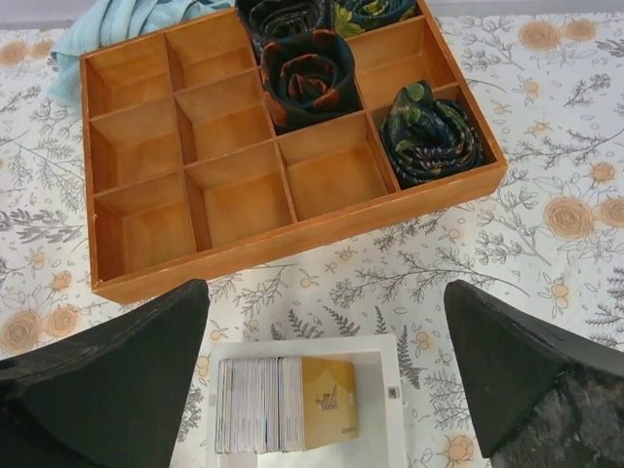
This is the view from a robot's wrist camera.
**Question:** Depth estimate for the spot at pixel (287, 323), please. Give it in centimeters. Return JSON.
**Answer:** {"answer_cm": 35.4}

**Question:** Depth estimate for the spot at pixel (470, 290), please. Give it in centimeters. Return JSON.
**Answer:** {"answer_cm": 12.8}

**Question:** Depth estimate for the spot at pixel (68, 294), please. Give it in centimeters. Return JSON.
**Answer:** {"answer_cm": 39.5}

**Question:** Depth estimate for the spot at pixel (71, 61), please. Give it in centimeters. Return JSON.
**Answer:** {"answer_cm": 45.2}

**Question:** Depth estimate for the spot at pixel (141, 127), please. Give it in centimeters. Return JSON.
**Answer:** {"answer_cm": 42.7}

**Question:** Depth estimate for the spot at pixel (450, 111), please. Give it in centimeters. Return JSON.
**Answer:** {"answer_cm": 33.5}

